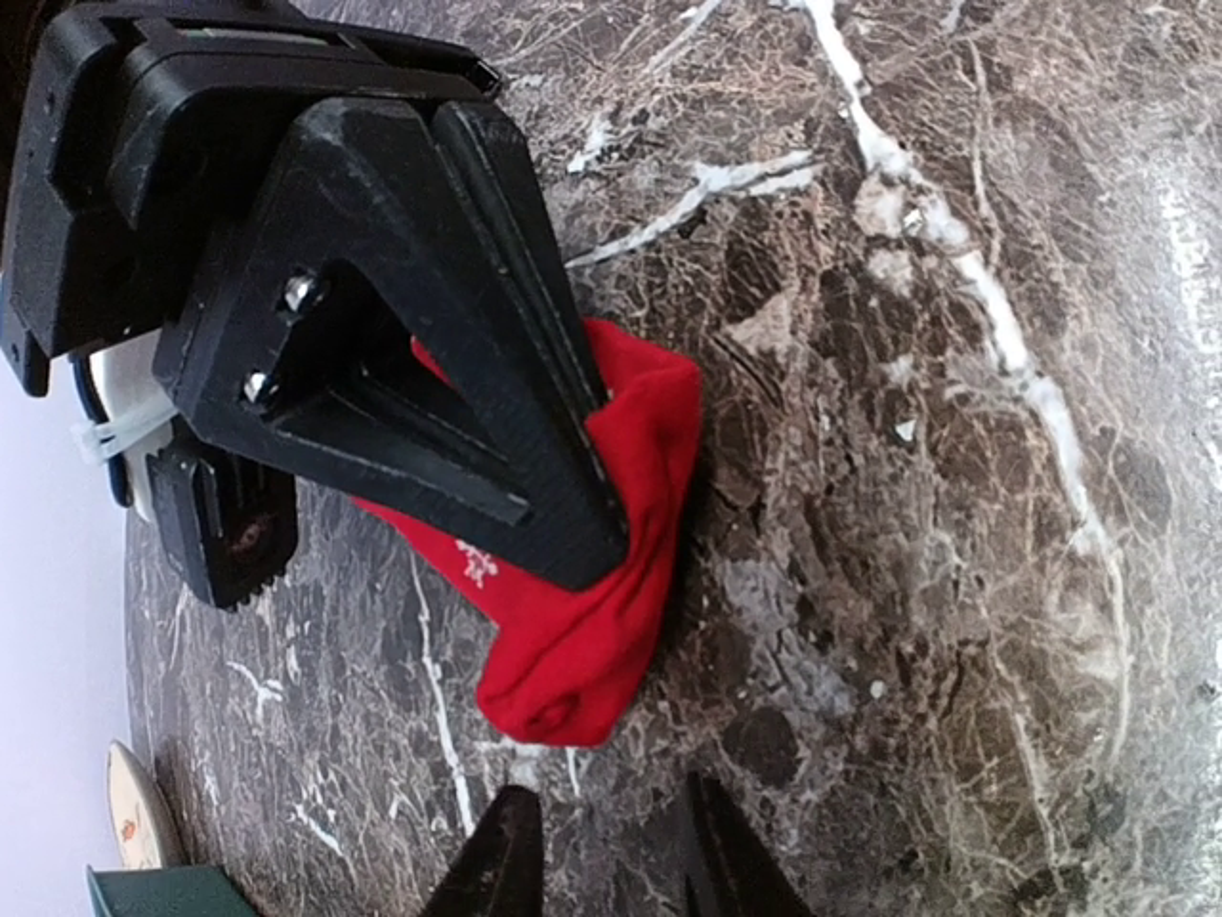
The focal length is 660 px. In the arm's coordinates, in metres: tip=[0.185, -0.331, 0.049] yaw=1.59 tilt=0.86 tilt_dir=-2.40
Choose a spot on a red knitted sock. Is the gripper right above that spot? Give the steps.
Red knitted sock: pixel (569, 654)
Going straight down, the gripper lands at: (730, 751)
Offset right in the image ≈ -0.013 m
Offset up in the image ≈ 0.023 m
Image right, in the arm's axes = (cos(yaw), sin(yaw)) = (cos(1.59), sin(1.59)) = (-0.019, 1.000)
Image up, in the arm's axes = (-sin(yaw), cos(yaw)) = (-1.000, -0.019)
Move = offset right × image right + offset up × image up = -0.013 × (-0.019, 1.000) + 0.023 × (-1.000, -0.019) = (-0.023, -0.013) m
Target = tip + move = (0.185, -0.331) + (-0.023, -0.013) = (0.162, -0.344) m
Length of the move = √((-0.023)² + (-0.013)²) = 0.026 m
Lined up (within 0.02 m)? 0.026 ≥ 0.02, so no
